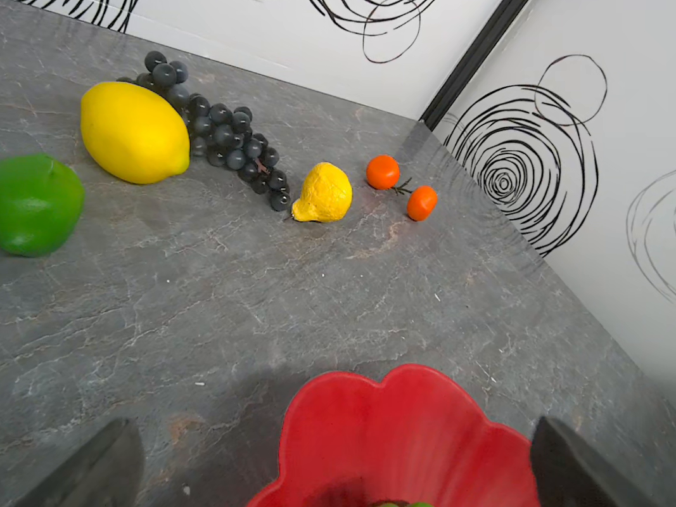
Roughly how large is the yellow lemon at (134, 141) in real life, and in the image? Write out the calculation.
Actual span ≈ 7.1 cm
Edges: (134, 84), (134, 182)
Span in the image = 182 − 84 = 98 px
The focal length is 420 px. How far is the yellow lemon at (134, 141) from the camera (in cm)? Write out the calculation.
Distance = focal length × actual span ÷ span in the image = 420 × 7.1 ÷ 98 = 30.4 cm
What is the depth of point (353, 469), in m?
0.251
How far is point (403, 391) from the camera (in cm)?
27.5
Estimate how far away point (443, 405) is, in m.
0.287
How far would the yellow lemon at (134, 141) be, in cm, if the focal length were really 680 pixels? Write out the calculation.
Distance = focal length × actual span ÷ span in the image = 680 × 7.1 ÷ 98 = 49.3 cm
